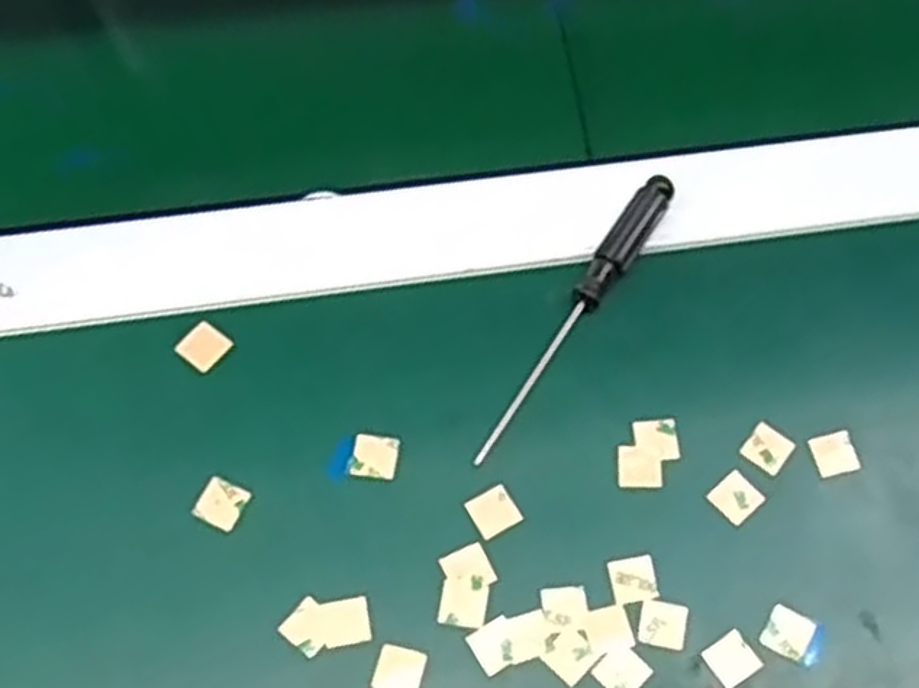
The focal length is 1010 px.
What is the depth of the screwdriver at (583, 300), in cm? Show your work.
Opposite edges: (667, 177), (475, 465)
Physical span across the view ≈ 12.8 cm
Apparent span = √((667 − 475)² + (465 − 177)²) = 346 px
Distance from the camera = focal length × physical span / apparent span = 1010 × 12.8 / 346 = 37.4 cm
